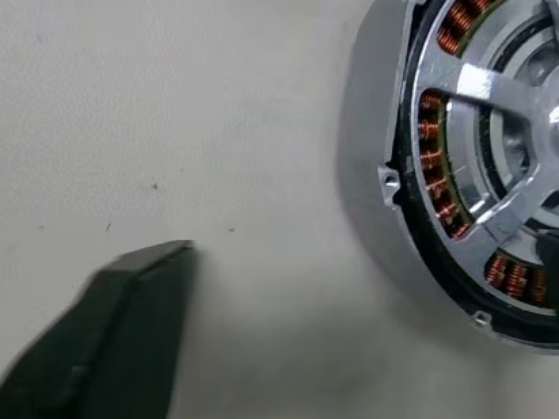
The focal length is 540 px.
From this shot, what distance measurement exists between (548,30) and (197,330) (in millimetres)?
92

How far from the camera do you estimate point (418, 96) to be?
3.74 inches

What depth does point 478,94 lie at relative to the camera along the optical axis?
9.8cm

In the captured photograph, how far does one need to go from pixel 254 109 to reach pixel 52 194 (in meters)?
0.042

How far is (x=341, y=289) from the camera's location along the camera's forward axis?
11.7 cm

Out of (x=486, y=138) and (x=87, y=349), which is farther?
(x=486, y=138)

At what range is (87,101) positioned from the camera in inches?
4.01

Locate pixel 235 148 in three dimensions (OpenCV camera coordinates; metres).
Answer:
(-0.009, -0.012, 0.109)

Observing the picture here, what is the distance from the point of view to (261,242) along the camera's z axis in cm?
11.2

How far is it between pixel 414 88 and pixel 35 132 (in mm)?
70

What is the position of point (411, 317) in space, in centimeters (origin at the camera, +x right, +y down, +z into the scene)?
(3.0, 2.5, 12.2)

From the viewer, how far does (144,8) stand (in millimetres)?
103

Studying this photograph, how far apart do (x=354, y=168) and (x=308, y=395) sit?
50mm

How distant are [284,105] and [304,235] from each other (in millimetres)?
28

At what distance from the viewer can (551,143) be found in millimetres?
102

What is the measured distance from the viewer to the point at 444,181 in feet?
0.328

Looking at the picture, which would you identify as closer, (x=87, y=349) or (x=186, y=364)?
(x=87, y=349)

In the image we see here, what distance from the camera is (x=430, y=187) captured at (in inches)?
3.93

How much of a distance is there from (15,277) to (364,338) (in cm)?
7.2

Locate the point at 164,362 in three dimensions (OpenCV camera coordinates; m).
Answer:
(-0.018, 0.024, 0.084)

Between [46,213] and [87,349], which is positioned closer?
[87,349]
